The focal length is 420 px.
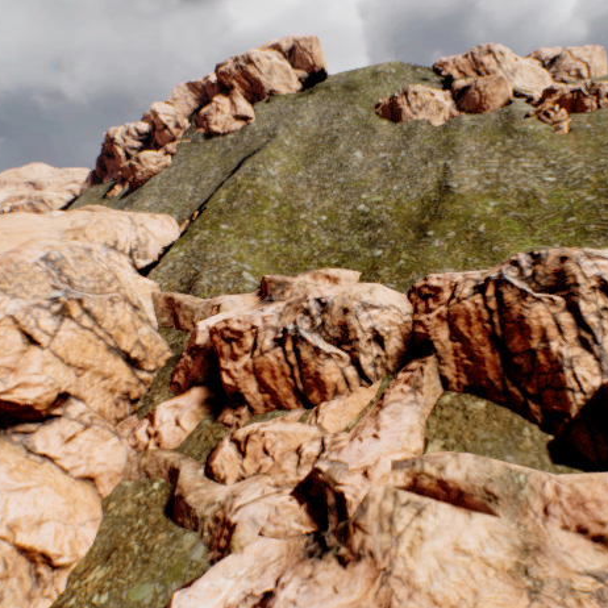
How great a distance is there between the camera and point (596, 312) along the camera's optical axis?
25.2 metres

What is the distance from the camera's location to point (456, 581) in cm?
1643

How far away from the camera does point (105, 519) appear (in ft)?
100.0

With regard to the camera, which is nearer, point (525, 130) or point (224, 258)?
point (224, 258)

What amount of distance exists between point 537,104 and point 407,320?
60287 mm

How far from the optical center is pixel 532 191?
5002 centimetres

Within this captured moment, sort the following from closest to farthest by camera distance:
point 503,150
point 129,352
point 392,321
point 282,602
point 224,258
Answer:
point 282,602
point 392,321
point 129,352
point 224,258
point 503,150

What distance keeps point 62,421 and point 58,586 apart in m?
11.5

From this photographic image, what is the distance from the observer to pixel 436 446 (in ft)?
83.6

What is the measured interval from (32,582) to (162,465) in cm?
956

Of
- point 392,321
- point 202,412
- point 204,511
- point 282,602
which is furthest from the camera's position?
point 202,412

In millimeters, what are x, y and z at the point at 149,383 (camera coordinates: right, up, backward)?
(-15070, -7911, -42909)

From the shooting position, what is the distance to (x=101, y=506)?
31.8 metres

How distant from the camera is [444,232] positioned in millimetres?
48335

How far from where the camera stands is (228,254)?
56.7 m

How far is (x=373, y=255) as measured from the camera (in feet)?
165

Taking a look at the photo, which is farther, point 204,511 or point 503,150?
point 503,150

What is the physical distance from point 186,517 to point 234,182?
55.8 meters

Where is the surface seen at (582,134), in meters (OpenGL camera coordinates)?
(39.96, 24.20, -57.69)

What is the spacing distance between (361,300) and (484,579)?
21344 millimetres

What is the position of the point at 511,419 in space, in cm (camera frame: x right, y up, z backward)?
(1302, -720, -2514)

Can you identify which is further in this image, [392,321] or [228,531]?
[392,321]

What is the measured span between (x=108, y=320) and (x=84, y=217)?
25.0m
